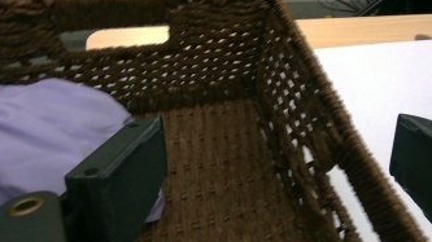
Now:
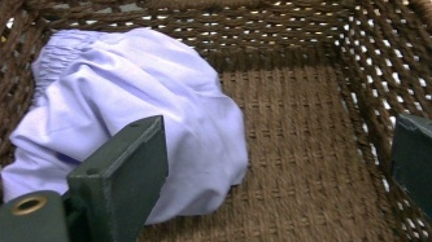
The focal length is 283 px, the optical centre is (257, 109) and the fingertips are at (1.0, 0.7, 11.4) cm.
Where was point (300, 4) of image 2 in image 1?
[209, 47]
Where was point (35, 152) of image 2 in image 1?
out of view
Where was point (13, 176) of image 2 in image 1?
out of view
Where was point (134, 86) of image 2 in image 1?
[28, 134]
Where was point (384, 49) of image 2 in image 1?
[281, 81]
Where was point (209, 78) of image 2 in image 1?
[117, 120]
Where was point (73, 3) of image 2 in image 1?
out of view
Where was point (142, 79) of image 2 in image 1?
[37, 128]
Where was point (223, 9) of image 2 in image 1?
[136, 56]
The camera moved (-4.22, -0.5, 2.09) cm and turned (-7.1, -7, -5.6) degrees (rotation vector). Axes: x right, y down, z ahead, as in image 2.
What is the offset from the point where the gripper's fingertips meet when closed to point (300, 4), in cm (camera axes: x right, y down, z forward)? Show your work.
In image 1: (209, 47)
Lens distortion: small
With the camera's turn undone = (209, 47) rotated by (7.1, 7, 5.6) degrees = (251, 7)
Parallax in x = 251 - 300 = -49 px
Pixels from centre = 251 - 257 = -6 px
Depth = (focal length * move right - pixels from centre * move ahead) / parallax = (283 * (-4.22) - (-6) * 2.09) / (-49) = (-1194.26 - (-12.54)) / (-49) = -1181.72 / (-49) = 24.1 cm
Right of the camera = (x - centre x) * depth / focal length = (300 - 257) * 24.1 / 283 = 3.7 cm
Down from the camera = (y - centre y) * depth / focal length = (4 - 109) * 24.1 / 283 = -8.9 cm
From the fingertips = (right, down, depth) - fingertips = (3.7, -8.9, 24.1) - (1.0, 0.7, 11.4) = (2.7, -9.6, 12.7) cm
Between the fingers? no
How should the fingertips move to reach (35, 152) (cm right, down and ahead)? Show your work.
In image 1: out of view, so can't triangulate
Depth ≈ 13.6 cm
Right of the camera = (x - centre x) * depth / focal length = (35 - 257) * 13.6 / 283 = -10.7 cm
Down from the camera = (y - centre y) * depth / focal length = (152 - 109) * 13.6 / 283 = 2.1 cm
From the fingertips = (right, down, depth) - fingertips = (-10.7, 2.1, 13.6) - (1.0, 0.7, 11.4) = (-11.7, 1.4, 2.2) cm
Between the fingers? no
